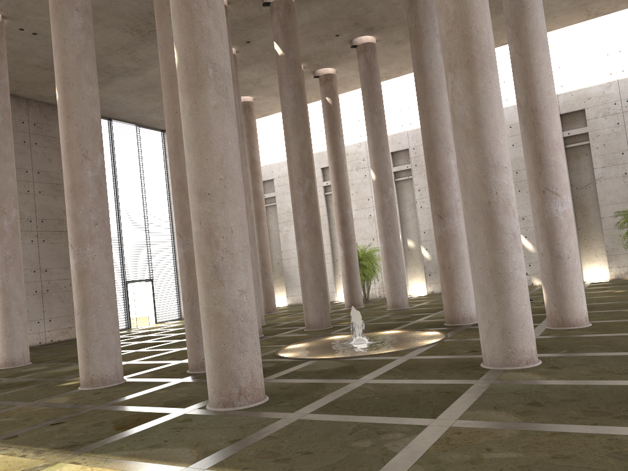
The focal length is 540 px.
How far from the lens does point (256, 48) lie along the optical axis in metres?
20.9

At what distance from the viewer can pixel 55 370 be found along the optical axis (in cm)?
1366

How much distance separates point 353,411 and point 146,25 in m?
15.9

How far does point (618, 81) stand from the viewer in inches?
890

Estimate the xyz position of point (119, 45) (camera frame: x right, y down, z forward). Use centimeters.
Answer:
(-691, -676, 1936)

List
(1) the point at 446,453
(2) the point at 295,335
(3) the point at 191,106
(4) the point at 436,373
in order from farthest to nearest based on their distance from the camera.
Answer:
(2) the point at 295,335 → (4) the point at 436,373 → (3) the point at 191,106 → (1) the point at 446,453

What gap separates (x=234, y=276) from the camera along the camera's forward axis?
24.8 ft

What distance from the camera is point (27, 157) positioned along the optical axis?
906 inches

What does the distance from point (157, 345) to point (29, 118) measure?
12847mm

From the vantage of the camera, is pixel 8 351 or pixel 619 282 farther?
pixel 619 282

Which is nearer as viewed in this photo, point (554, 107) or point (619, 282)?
point (554, 107)

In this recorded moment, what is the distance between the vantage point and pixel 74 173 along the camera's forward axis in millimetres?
10575

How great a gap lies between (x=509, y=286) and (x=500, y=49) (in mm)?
20424

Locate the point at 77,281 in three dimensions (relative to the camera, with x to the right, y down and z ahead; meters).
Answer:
(-4.55, 0.89, 10.47)

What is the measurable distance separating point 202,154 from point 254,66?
53.1 feet

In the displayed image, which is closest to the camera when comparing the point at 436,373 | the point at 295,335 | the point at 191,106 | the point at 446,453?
the point at 446,453

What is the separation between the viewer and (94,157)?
10.8 meters

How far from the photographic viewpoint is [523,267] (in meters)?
8.16

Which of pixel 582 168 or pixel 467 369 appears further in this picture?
pixel 582 168

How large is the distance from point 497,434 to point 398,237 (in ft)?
51.3

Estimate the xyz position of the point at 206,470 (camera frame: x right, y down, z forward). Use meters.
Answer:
(-1.00, 2.20, 5.08)

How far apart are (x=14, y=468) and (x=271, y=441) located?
2767mm

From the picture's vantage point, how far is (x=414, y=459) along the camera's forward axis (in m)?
4.77
